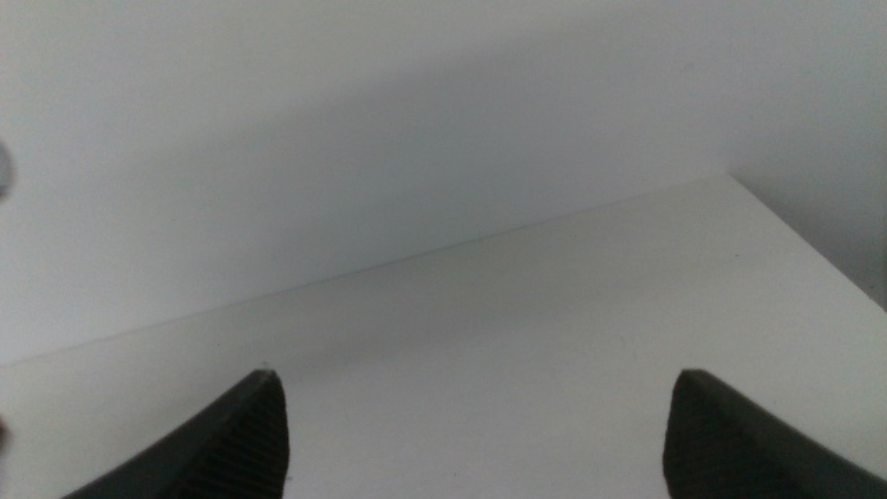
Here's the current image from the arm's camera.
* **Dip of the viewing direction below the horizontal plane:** 24°
